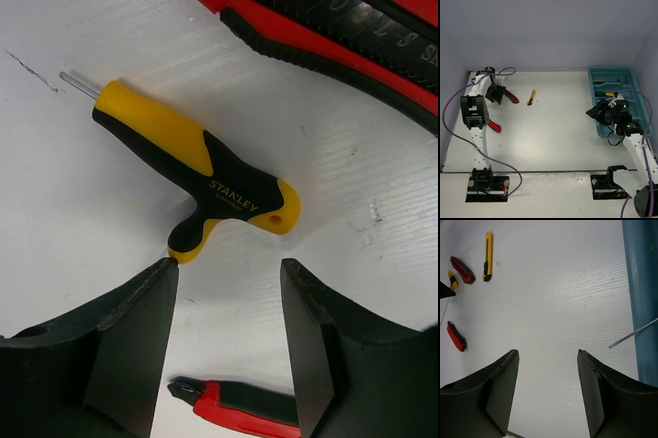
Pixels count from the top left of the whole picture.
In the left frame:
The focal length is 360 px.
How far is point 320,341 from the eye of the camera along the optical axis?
0.08 metres

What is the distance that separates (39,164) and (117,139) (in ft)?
0.11

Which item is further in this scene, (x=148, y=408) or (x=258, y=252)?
(x=258, y=252)

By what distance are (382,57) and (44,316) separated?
19.3 cm

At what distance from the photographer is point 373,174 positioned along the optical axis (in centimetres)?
12.8

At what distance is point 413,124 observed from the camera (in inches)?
4.55

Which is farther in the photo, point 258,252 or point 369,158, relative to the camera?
point 258,252

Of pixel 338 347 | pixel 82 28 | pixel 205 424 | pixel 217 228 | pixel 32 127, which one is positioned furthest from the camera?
pixel 205 424

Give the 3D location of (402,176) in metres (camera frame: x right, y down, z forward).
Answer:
(0.068, -0.016, 0.127)

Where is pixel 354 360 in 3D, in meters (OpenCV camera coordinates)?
(0.022, 0.023, 0.056)

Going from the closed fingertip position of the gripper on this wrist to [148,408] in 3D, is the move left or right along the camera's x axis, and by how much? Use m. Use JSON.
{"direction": "left", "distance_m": 0.026}

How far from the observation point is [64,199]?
144 millimetres

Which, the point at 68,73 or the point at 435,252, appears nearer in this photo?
the point at 68,73

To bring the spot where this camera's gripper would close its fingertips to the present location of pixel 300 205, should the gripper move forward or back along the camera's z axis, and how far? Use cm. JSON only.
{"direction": "back", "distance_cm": 1.9}

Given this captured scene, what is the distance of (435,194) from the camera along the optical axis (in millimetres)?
131

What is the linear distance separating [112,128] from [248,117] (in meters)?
0.04

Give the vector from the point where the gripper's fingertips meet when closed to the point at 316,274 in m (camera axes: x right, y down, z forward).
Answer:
(0.041, 0.006, 0.012)

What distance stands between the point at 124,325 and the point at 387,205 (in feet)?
0.35

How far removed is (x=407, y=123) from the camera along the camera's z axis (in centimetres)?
11.5

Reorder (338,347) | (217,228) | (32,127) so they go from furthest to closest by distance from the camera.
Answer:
1. (217,228)
2. (32,127)
3. (338,347)

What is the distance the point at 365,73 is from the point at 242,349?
15.7 centimetres

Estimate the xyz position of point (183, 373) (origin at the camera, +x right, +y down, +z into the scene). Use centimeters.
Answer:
(-2.2, 9.4, 21.8)

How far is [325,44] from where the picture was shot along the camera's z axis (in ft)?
0.29

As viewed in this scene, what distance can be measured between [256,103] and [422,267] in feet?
0.35

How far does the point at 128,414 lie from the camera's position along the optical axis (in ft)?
0.30

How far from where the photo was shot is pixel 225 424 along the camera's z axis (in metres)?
0.22

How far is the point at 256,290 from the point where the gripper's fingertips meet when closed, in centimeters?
2.9
